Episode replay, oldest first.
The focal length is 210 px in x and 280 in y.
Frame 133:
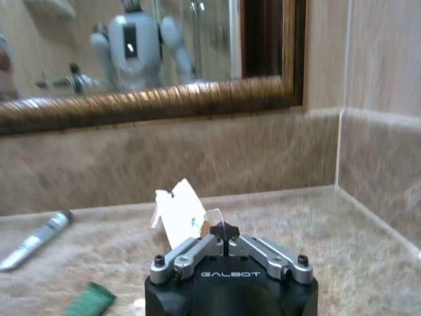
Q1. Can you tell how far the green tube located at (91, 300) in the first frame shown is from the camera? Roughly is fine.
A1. It's about 10 inches away.

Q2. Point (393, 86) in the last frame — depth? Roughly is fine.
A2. The depth is 12 inches.

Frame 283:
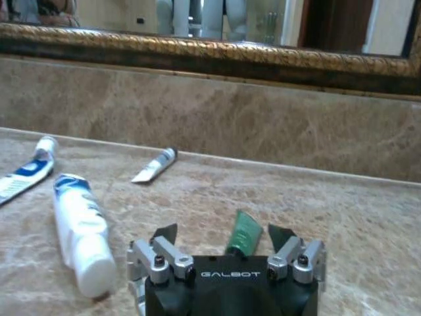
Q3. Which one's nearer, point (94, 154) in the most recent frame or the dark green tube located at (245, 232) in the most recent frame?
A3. That's the dark green tube located at (245, 232) in the most recent frame.

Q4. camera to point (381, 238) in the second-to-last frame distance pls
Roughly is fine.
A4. Roughly 12 inches.

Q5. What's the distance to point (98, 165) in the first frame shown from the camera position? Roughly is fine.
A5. The depth is 17 inches.

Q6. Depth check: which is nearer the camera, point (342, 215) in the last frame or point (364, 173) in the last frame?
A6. Point (342, 215) in the last frame is the nearer one.

